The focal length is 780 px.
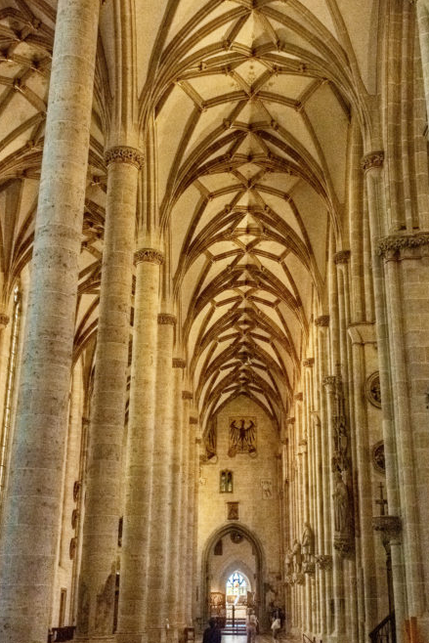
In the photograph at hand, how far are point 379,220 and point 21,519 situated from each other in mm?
10492

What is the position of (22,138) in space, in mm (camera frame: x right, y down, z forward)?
(-5491, -5266, 22524)

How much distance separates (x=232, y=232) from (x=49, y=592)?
22.9 meters

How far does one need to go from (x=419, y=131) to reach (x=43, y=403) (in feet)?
35.8

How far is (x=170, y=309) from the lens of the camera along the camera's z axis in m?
26.4

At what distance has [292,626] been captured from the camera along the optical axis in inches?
1606

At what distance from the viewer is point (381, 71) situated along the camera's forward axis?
17.7 metres

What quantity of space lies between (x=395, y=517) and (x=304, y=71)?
12.4 metres

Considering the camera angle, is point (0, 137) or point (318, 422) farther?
point (318, 422)

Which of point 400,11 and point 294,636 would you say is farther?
point 294,636

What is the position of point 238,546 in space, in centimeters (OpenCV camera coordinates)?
(159, 1446, 5076)

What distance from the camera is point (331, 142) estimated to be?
2272cm

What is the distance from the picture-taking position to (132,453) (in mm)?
19065

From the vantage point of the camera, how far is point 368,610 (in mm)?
17458

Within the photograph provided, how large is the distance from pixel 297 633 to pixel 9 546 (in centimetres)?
2991

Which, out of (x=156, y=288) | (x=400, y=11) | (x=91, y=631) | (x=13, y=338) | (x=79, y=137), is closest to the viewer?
(x=79, y=137)

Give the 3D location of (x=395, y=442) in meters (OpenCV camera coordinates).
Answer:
(3.53, 2.35, 15.20)

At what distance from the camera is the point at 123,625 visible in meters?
17.7

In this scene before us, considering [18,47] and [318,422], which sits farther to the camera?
[318,422]

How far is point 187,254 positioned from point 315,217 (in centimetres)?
485

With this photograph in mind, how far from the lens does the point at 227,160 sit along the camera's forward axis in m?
25.7

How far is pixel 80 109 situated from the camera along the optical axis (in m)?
11.1

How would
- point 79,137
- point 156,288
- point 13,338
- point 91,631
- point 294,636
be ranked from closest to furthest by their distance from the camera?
point 79,137 → point 91,631 → point 156,288 → point 13,338 → point 294,636
